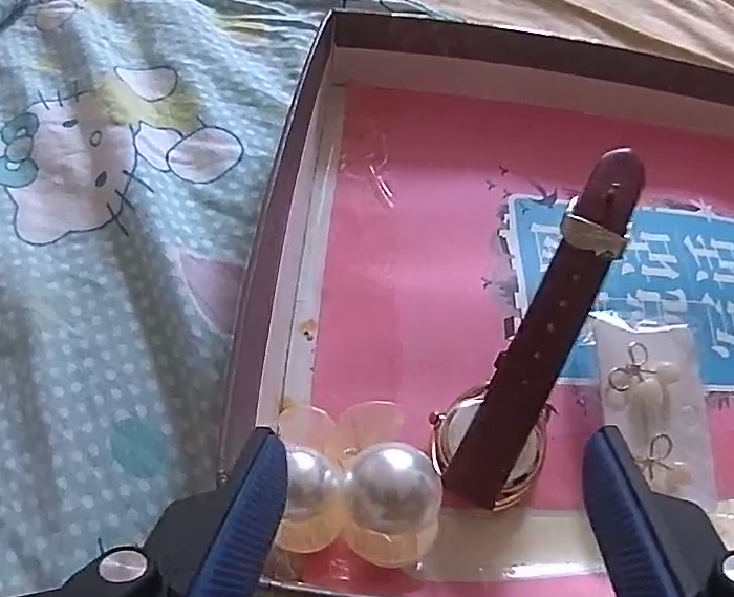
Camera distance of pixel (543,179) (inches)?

9.9

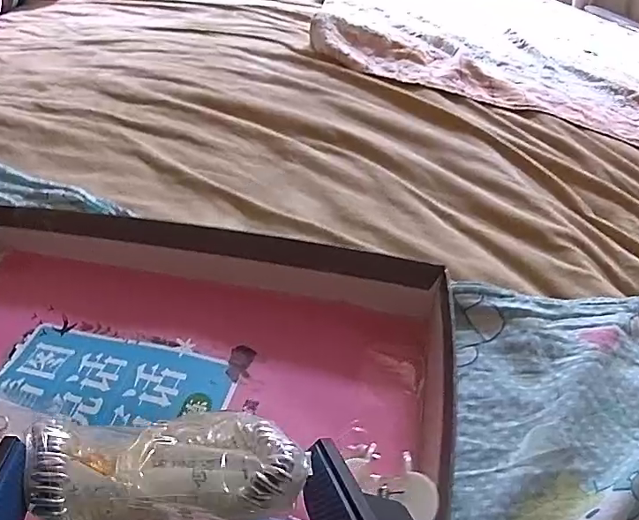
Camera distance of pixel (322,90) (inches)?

23.3

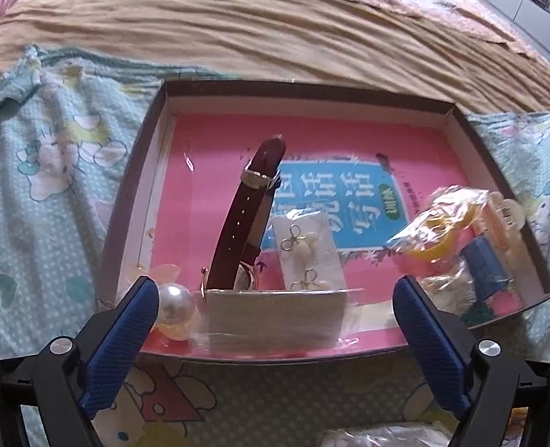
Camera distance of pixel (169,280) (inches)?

7.6

